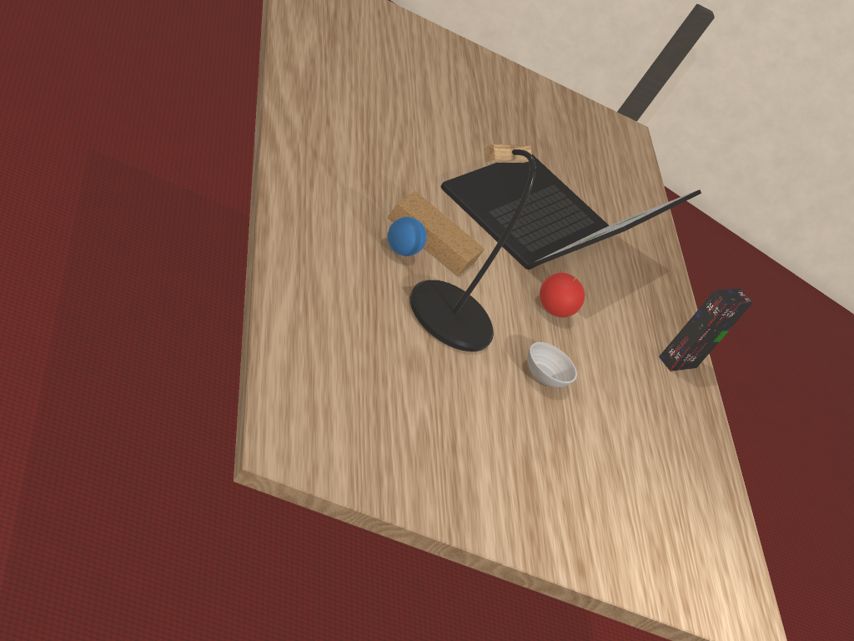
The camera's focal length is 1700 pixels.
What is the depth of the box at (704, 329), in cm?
303.8
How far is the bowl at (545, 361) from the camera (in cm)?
280.2
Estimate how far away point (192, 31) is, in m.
4.820
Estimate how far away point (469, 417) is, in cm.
264.6
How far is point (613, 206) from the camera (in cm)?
343.6
